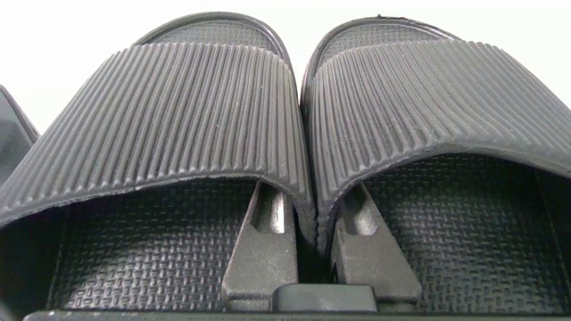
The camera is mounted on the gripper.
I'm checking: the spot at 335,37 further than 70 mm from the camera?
yes

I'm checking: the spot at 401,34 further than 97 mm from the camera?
yes

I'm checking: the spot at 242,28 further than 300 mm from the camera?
no

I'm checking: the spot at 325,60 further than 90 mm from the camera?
yes

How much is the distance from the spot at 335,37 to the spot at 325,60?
about 2.2 cm

